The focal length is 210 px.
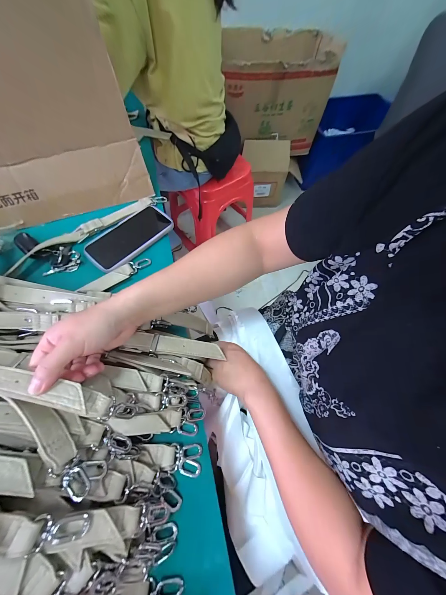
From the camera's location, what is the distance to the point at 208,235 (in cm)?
104.7

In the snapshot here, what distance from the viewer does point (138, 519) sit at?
0.213m

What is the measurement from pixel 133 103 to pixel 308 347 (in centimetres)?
81.1

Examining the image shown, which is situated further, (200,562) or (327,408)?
(200,562)

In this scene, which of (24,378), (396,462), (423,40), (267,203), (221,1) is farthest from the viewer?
(267,203)

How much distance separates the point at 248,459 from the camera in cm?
38.3

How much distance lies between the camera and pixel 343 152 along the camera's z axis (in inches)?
54.06

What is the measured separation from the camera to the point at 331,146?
1335mm

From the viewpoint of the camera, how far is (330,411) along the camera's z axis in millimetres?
218

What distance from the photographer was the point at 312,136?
1.266m

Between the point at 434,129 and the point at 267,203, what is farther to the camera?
the point at 267,203

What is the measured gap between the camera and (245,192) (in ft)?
3.271

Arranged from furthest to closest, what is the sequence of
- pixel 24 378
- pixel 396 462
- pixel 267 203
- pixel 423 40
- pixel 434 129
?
pixel 267 203 → pixel 423 40 → pixel 24 378 → pixel 396 462 → pixel 434 129

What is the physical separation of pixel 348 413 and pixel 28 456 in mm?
303

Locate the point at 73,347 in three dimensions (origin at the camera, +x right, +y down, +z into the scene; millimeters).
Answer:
(-145, 48, 206)

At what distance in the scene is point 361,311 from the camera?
7.73 inches

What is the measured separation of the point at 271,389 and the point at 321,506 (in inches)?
5.29

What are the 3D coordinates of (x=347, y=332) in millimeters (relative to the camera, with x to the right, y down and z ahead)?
(121, 34, 206)

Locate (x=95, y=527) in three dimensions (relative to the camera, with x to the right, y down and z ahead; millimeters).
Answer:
(-114, 205, 190)

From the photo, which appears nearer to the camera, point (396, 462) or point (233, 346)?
point (396, 462)

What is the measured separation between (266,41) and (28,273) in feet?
5.485

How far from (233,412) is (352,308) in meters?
0.300

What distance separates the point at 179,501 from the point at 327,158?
1.762 metres
